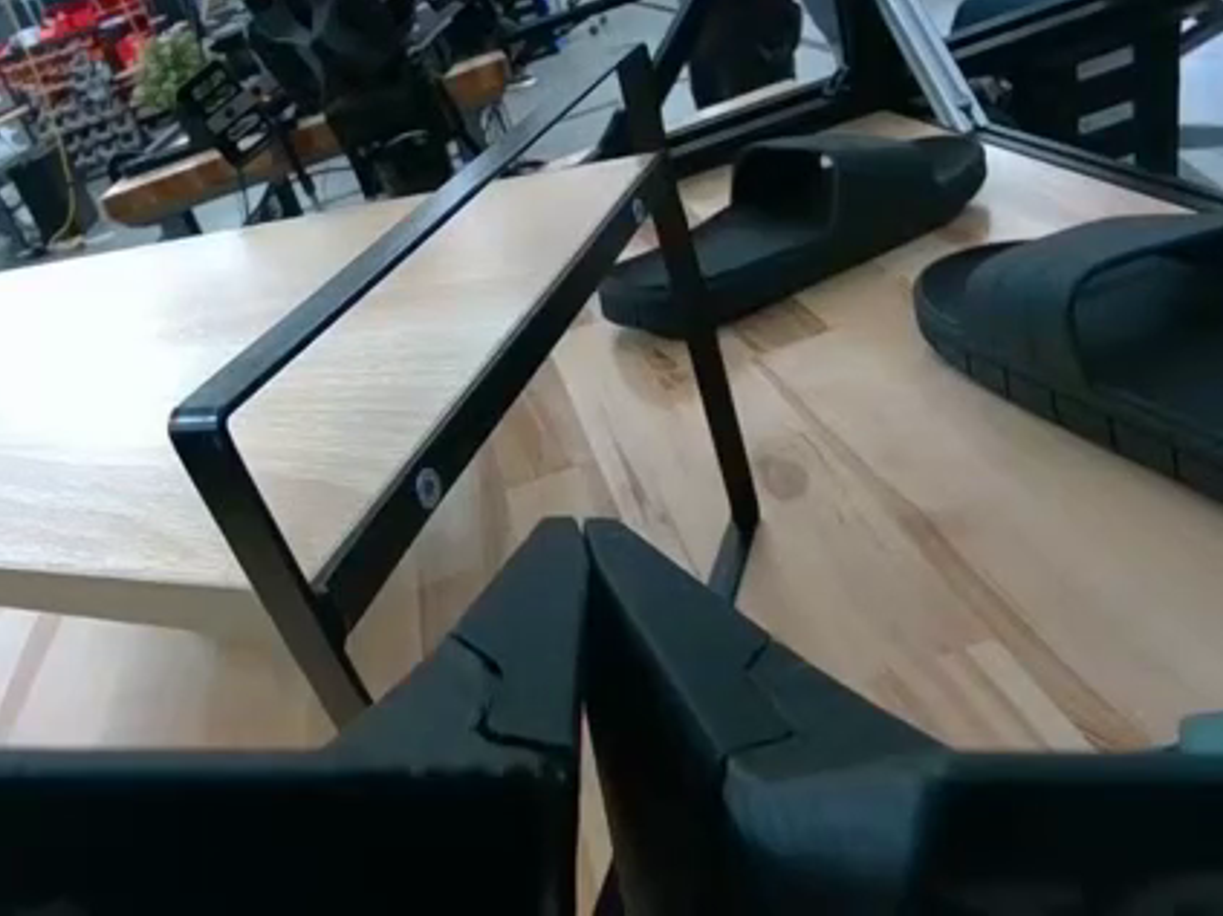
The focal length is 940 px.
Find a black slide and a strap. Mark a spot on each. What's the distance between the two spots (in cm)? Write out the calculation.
Black slide: pixel (1160, 333), depth ≈ 30.8 cm
Strap: pixel (865, 174), depth ≈ 49.3 cm
Offset across the image ≈ 10.2 cm
Depth offset = 49.3 − 30.8 = 18.5 cm
Total distance = √(offset across the image² + depth offset²) = √(10.2² + 18.5²) = 21.1 cm
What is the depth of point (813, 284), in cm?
49.9
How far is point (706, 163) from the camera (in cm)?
73.4
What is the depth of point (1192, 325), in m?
0.313
